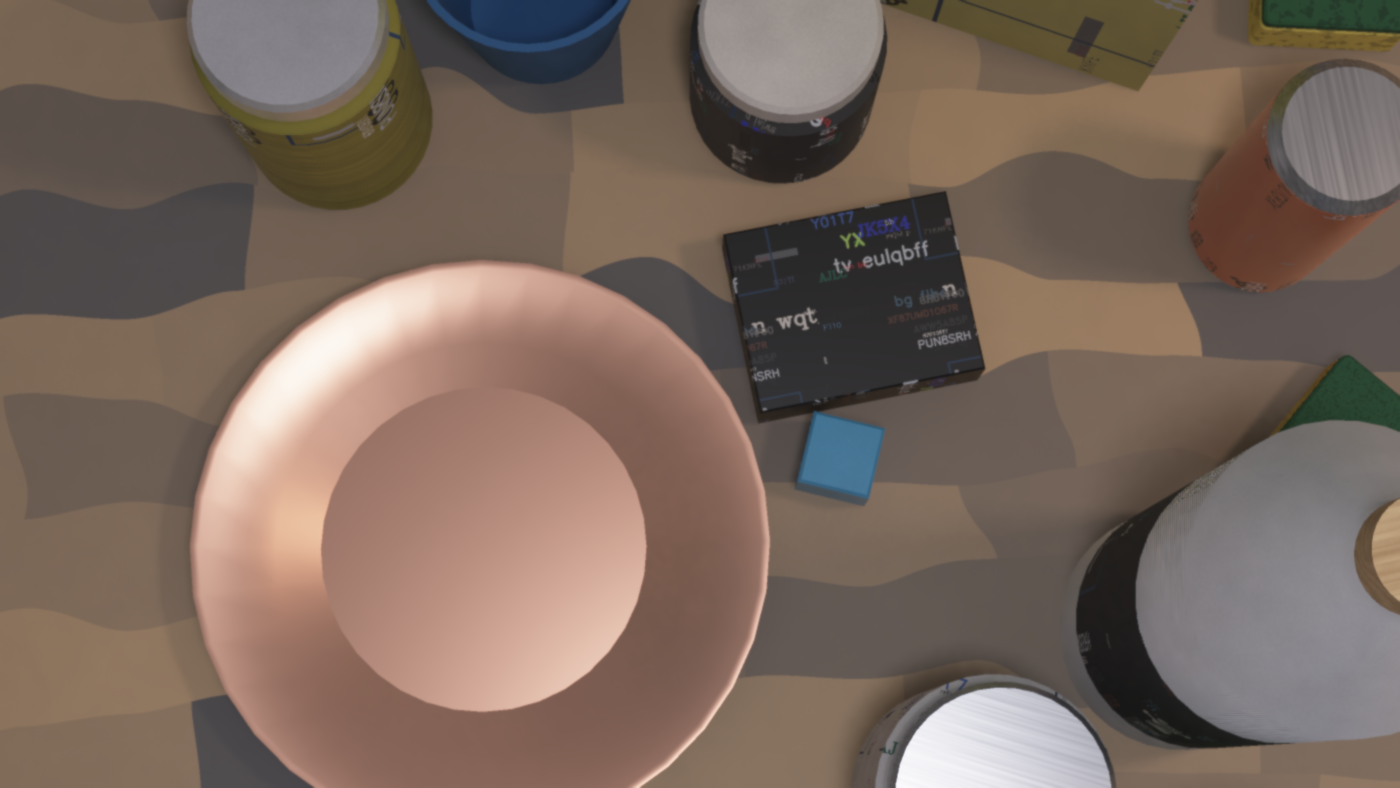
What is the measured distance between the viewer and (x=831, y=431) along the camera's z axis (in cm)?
88.4

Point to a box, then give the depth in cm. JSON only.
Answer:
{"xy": [852, 307], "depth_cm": 89.1}

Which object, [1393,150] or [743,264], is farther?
[743,264]

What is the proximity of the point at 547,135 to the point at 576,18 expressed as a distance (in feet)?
0.15

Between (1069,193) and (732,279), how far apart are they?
0.14 m

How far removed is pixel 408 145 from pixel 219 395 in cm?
11.9

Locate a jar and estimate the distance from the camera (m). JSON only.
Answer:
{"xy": [784, 82], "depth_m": 0.835}

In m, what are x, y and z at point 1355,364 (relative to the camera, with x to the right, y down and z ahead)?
(0.240, -0.011, 0.892)

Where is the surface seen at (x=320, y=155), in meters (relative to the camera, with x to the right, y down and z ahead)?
(-0.131, -0.082, 0.839)

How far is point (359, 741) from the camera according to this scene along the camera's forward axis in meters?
0.88

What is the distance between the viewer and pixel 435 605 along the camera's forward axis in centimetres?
89.6

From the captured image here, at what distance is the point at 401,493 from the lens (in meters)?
0.90

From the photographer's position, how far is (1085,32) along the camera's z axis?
89.0 centimetres

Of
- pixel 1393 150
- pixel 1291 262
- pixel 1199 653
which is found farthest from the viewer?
pixel 1291 262

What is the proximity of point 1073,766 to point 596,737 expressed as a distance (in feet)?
0.65

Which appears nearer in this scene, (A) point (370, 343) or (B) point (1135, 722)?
(B) point (1135, 722)

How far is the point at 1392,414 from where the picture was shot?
35.00 inches

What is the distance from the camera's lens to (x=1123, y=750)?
35.18 inches

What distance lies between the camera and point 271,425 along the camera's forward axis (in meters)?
0.90
